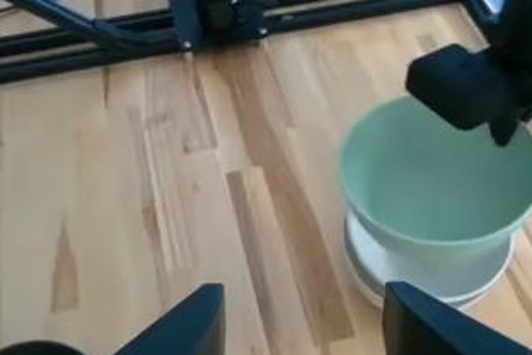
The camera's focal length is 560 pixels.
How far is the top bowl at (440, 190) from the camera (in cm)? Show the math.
Actual size: about 15.4 cm
Edge pixels: (340, 160), (530, 209)
Apparent size = sqrt((530 - 340)^2 + (209 - 160)^2) = 196 px
Depth = focal length * actual size / apparent size = 560 * 15.4 / 196 = 44.0 cm
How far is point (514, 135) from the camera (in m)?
0.452
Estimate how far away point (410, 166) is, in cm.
49.4
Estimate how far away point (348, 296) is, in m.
0.600
